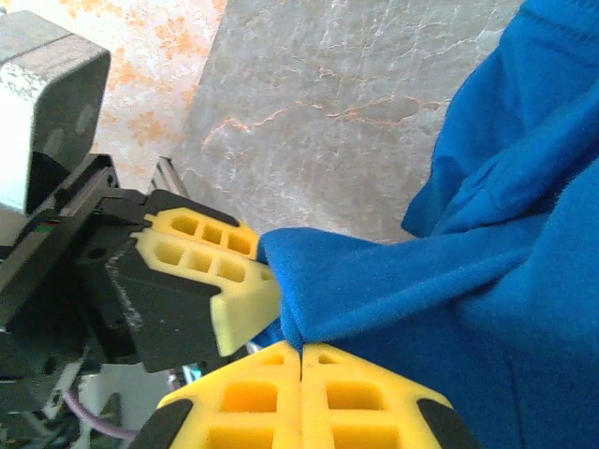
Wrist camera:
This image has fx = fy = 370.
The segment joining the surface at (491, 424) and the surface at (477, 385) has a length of 16mm.
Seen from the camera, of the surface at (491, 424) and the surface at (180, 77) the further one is the surface at (180, 77).
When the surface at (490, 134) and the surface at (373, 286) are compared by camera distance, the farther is the surface at (490, 134).
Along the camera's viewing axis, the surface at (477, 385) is 127mm out.
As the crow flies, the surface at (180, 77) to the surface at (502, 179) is 541mm.
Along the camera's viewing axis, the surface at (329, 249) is 120mm out.
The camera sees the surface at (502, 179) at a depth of 118mm.
